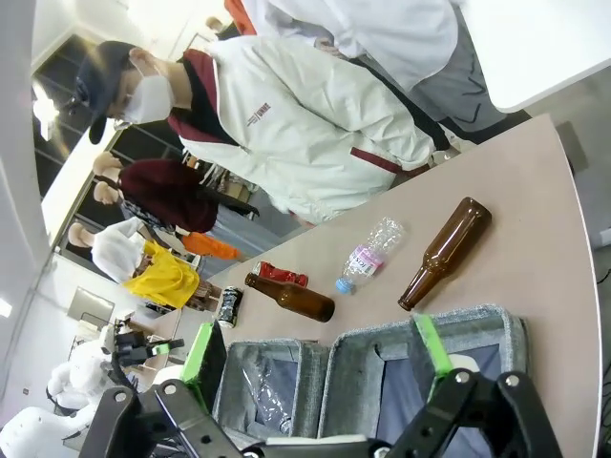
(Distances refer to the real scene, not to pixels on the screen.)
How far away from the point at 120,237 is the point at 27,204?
1984mm

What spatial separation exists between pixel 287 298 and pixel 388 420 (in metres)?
0.302

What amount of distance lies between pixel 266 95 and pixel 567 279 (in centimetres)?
61.9

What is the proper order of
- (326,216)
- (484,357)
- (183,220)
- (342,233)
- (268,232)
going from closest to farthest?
(484,357), (342,233), (326,216), (183,220), (268,232)

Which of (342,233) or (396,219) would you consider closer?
(396,219)

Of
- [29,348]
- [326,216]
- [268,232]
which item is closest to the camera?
[326,216]

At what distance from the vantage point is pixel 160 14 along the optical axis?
3518 millimetres

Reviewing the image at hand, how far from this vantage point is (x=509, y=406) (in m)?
0.077

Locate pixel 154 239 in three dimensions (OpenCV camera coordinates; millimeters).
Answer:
(-1221, 20, 2617)

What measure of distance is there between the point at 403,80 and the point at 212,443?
115.1 centimetres

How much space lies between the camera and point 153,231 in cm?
258.7

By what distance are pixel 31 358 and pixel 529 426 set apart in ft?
18.617

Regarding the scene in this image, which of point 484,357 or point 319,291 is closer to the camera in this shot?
point 484,357

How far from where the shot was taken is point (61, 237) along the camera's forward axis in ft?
13.577

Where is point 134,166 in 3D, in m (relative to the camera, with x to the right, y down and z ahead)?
(-0.982, -0.406, 1.793)

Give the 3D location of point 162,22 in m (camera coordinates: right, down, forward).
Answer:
(-1.859, -2.796, 3.632)

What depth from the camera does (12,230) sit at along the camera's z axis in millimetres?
2786

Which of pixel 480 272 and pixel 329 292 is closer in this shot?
pixel 480 272

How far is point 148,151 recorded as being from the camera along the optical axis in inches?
192.13

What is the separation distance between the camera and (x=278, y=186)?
857 mm

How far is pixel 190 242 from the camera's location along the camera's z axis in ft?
9.149

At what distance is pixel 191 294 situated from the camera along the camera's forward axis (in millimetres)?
2564

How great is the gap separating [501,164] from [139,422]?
58.2 cm
